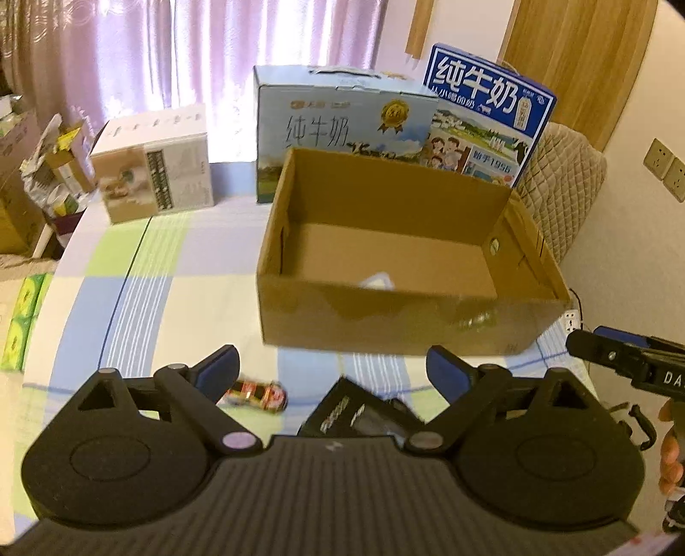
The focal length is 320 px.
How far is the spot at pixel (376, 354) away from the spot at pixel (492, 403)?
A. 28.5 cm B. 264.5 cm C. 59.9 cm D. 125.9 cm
A
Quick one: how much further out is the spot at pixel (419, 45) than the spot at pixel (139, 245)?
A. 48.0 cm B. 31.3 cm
B
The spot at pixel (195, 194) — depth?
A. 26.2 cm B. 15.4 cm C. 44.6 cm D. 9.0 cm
C
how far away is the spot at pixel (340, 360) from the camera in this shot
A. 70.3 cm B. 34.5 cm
B
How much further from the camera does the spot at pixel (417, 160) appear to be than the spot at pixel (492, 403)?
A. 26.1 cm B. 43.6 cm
B
